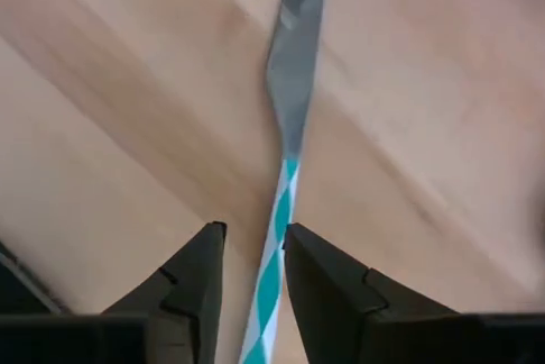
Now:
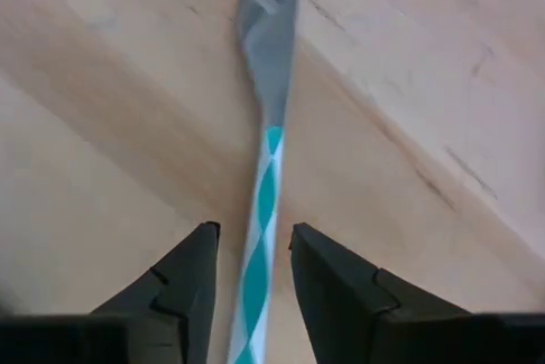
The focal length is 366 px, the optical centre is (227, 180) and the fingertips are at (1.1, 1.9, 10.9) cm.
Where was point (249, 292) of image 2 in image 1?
[263, 296]
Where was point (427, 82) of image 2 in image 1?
[423, 125]
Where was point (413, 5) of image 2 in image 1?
[414, 59]
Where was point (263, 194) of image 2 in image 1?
[280, 212]
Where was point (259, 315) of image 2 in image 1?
[270, 315]
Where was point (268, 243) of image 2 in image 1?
[281, 253]
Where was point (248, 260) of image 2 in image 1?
[264, 269]
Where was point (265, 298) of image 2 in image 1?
[276, 300]
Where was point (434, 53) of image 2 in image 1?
[430, 100]
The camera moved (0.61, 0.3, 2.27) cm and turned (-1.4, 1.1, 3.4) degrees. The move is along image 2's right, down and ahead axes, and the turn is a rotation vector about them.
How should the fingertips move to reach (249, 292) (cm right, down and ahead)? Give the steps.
Match in image 1: (263, 296)
Lens distortion: small
Corrected for the turn = (263, 296) rotated by (1.4, -1.1, -3.4) degrees = (262, 284)
Shift in x = 262 - 249 = 13 px
Pixels from centre = 262 - 227 = 35 px
Depth = (focal length * move right - pixels from centre * move ahead) / shift = (366 * 0.61 - 35 * 2.27) / 13 = (223.26 - 79.45) / 13 = 143.81 / 13 = 11.1 cm
Right of the camera = (x - centre x) * depth / focal length = (249 - 227) * 11.1 / 366 = 0.7 cm
Down from the camera = (y - centre y) * depth / focal length = (292 - 180) * 11.1 / 366 = 3.4 cm
Offset = (right, down, depth) - fingertips = (0.7, 3.4, 11.1) - (1.1, 1.9, 10.9) = (-0.4, 1.5, 0.2) cm
Would closing now pinch that exact spot? maybe
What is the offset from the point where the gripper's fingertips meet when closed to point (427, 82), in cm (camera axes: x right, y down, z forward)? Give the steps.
Match in image 1: (423, 125)
Lens distortion: small
Corrected for the turn = (423, 125) rotated by (1.4, -1.1, -3.4) degrees = (411, 105)
Shift in y = 105 - 82 = 23 px
Pixels from centre = 105 - 180 = -75 px
Depth = (focal length * move down - pixels from centre * move ahead) / shift = (366 * 0.3 - (-75) * 2.27) / 23 = (109.8 - (-170.25)) / 23 = 280.05 / 23 = 12.2 cm
Right of the camera = (x - centre x) * depth / focal length = (427 - 227) * 12.2 / 366 = 6.7 cm
Down from the camera = (y - centre y) * depth / focal length = (82 - 180) * 12.2 / 366 = -3.3 cm
Offset = (right, down, depth) - fingertips = (6.7, -3.3, 12.2) - (1.1, 1.9, 10.9) = (5.6, -5.2, 1.3) cm
Would closing now pinch that exact spot? no
